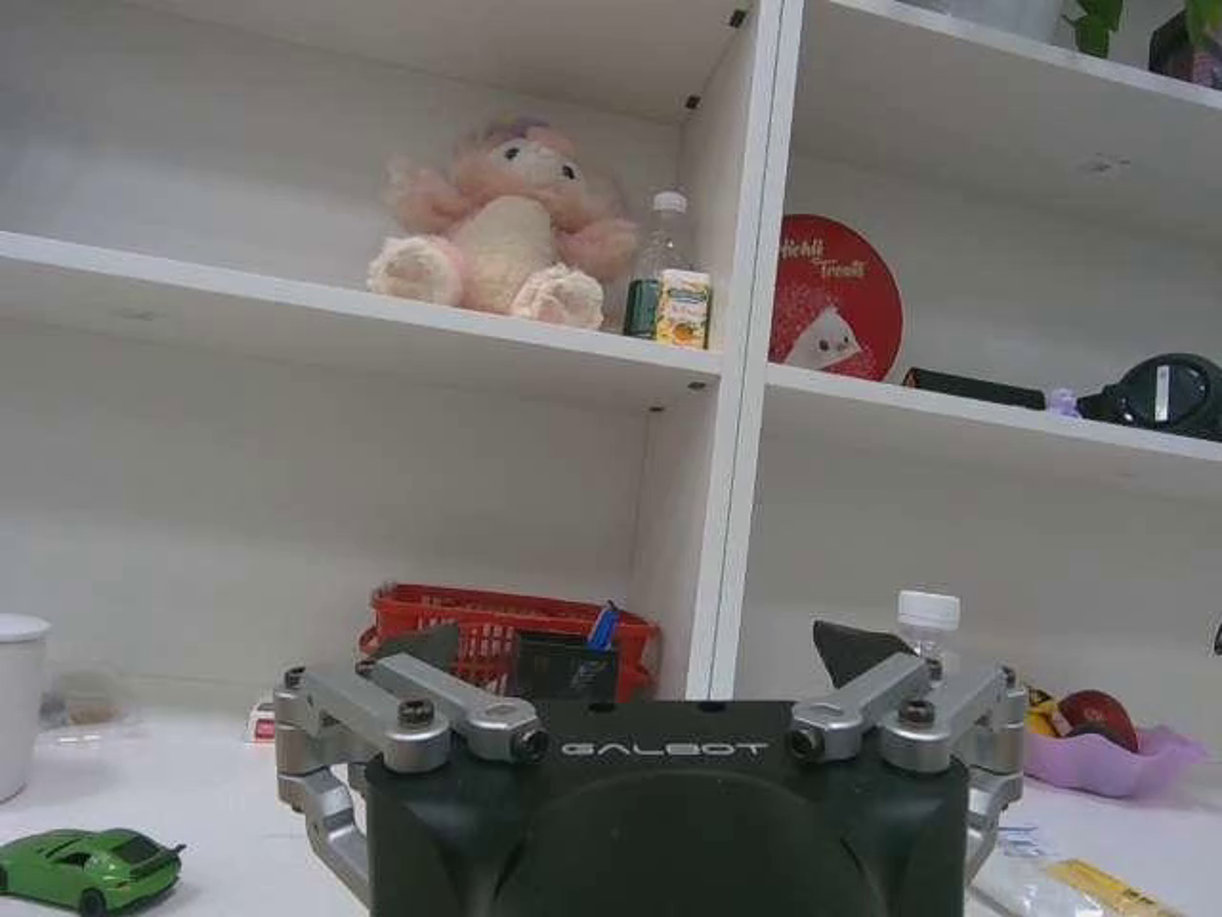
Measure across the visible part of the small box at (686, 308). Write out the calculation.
Physical size ~ 4.5 cm
Opposite edges: (658, 306), (709, 311)
Size in the image = sqrt((709 - 658)**2 + (311 - 306)**2) = 51 px
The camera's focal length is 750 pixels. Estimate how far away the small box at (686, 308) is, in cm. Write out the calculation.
Depth = focal length * physical size / size in the image = 750 * 4.5 / 51 = 66.2 cm
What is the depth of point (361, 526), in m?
0.768
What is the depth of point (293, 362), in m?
0.764
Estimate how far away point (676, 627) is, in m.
0.625
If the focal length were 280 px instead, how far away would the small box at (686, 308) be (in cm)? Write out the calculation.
Depth = focal length * physical size / size in the image = 280 * 4.5 / 51 = 24.7 cm
